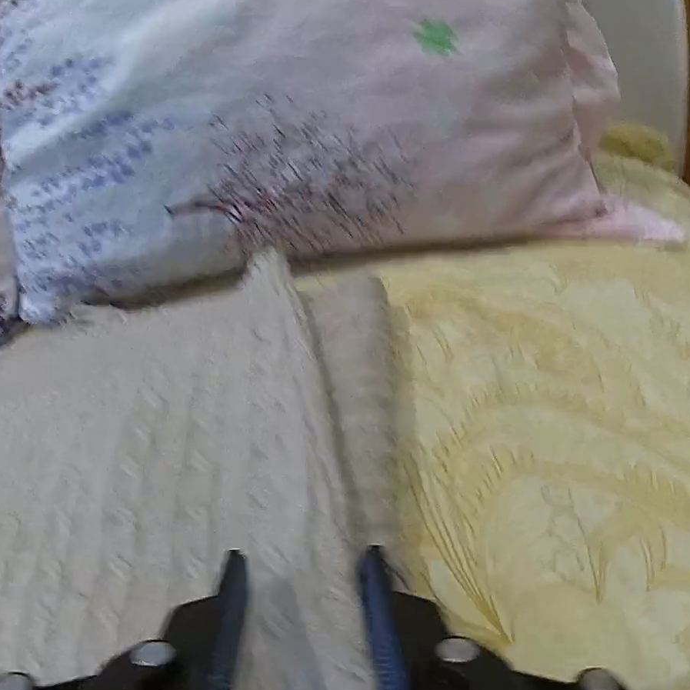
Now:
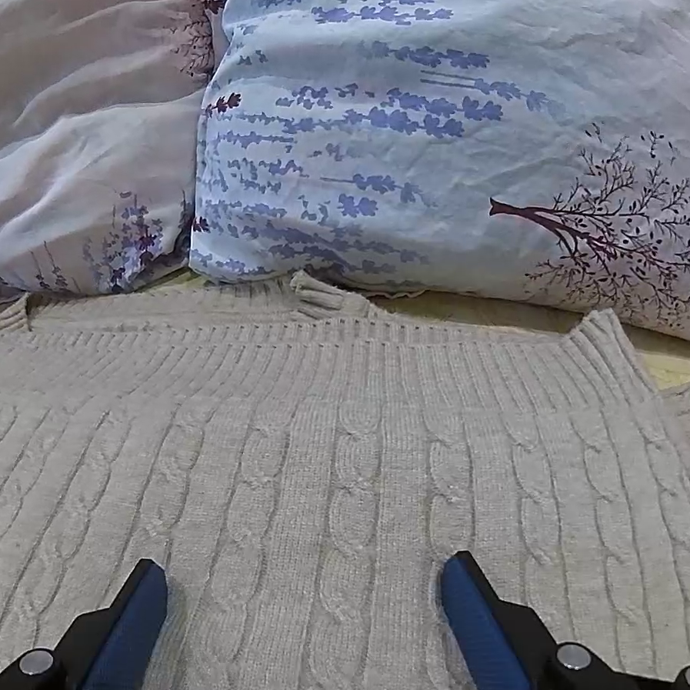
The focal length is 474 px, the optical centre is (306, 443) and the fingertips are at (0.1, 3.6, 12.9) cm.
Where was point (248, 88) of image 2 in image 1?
[18, 190]
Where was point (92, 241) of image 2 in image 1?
out of view
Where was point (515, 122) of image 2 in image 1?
[160, 146]
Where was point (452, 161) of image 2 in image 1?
[132, 193]
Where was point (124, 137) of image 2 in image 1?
out of view
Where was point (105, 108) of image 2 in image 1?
out of view
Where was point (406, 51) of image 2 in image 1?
[85, 131]
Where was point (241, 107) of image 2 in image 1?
[17, 204]
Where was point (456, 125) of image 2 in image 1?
[127, 167]
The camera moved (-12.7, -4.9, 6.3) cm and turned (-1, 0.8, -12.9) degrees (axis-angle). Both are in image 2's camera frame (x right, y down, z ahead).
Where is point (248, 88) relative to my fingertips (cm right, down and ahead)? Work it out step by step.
In image 1: (18, 190)
Lens distortion: too large to triangulate
Estimated depth ≈ 17.4 cm
Right of the camera ≈ -2.7 cm
Down from the camera ≈ -16.5 cm
Offset = (right, down, depth) − fingertips = (-2.7, -16.5, 17.4) − (0.1, 3.6, 12.9) = (-2.8, -20.1, 4.5) cm
Is that point where the fingertips would close? no
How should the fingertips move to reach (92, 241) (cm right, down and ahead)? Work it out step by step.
In image 1: out of view, so can't triangulate
Estimated depth ≈ 22.8 cm
Right of the camera ≈ -11.9 cm
Down from the camera ≈ -11.2 cm
Offset = (right, down, depth) − fingertips = (-11.9, -11.2, 22.8) − (0.1, 3.6, 12.9) = (-12.0, -14.8, 9.9) cm
Is that point where the fingertips would close? no
